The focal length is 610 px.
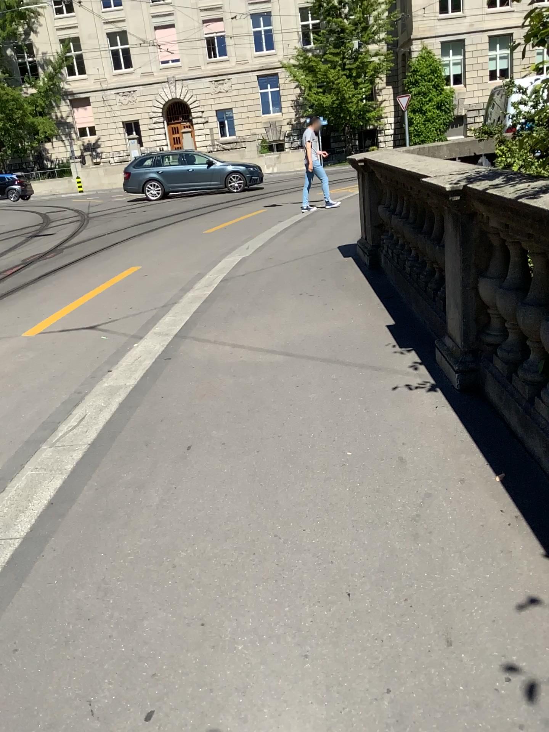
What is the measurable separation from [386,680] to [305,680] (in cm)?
22

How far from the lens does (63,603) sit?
209cm

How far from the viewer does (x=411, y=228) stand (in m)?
4.67

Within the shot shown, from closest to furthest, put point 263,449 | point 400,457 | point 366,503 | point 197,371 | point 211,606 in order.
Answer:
1. point 211,606
2. point 366,503
3. point 400,457
4. point 263,449
5. point 197,371

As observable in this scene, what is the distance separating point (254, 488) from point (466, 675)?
119 cm

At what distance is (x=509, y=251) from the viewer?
2.82 m

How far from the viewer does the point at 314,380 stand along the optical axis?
3619 mm

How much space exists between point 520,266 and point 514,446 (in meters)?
0.82

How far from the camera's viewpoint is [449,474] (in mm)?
2484

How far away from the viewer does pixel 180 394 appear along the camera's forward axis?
3.62 metres

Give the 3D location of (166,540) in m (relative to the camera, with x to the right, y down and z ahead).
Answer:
(-0.42, 0.68, 2.34)

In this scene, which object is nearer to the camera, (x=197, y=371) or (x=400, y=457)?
(x=400, y=457)

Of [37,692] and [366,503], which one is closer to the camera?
[37,692]

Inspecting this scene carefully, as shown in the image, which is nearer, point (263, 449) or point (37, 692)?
point (37, 692)

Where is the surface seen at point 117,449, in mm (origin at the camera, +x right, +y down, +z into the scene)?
(-798, 429, 3068)

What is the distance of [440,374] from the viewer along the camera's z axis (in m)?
3.31

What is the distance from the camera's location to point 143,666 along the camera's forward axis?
1.79 meters

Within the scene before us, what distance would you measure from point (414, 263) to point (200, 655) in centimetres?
366

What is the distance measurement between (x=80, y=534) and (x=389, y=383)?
184cm

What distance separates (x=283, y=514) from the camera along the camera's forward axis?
2.40 m

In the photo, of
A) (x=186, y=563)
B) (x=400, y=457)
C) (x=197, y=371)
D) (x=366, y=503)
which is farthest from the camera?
(x=197, y=371)

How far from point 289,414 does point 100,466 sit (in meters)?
0.98

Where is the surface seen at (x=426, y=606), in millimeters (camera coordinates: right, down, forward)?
(457, 736, 1849)
